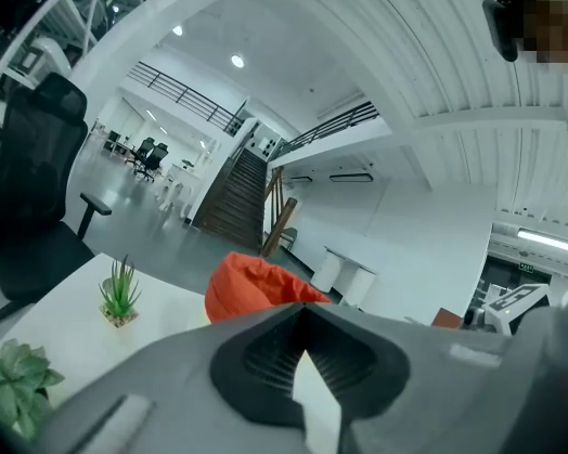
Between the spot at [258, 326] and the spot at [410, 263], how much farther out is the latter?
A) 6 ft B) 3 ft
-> A)
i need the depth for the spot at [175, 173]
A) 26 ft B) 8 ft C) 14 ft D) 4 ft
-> B)
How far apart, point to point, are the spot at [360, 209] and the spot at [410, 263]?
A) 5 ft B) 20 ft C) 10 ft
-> A)
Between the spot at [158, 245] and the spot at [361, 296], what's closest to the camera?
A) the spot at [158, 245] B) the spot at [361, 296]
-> A)
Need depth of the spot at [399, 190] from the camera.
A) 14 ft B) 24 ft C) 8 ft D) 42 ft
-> C)
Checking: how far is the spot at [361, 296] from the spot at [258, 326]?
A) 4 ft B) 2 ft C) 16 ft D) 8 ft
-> D)
